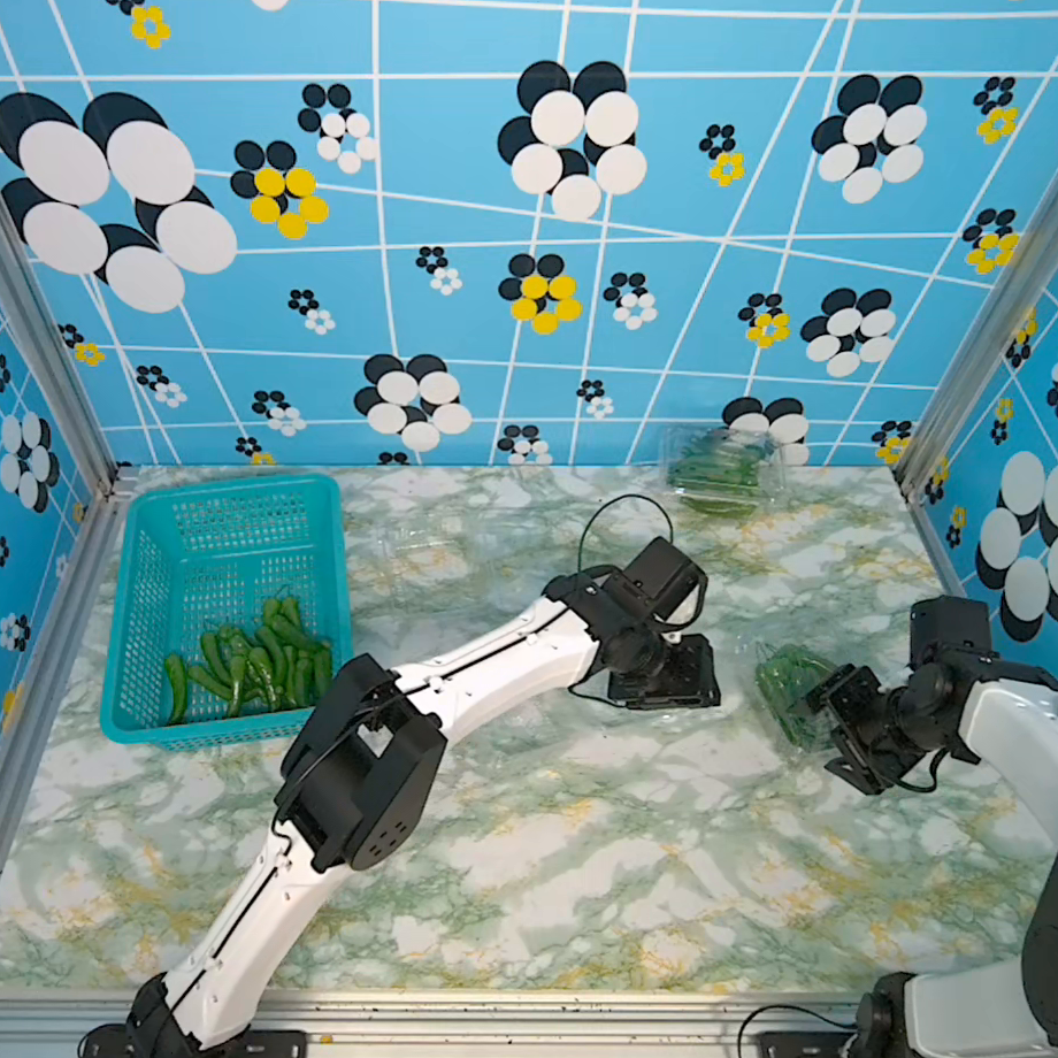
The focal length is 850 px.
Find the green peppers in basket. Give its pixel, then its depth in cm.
(232, 665), 96.8 cm
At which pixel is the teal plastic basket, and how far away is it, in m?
(224, 581), 1.112 m
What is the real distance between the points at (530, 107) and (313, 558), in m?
0.60
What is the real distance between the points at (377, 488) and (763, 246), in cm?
58.5
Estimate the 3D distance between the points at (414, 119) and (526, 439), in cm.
47.5
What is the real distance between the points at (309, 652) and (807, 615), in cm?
62.7
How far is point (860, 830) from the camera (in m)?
0.90
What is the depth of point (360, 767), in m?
0.60
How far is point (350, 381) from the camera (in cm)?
116.0
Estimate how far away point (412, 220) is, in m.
0.97
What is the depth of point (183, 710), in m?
0.98
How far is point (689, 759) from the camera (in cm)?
94.7
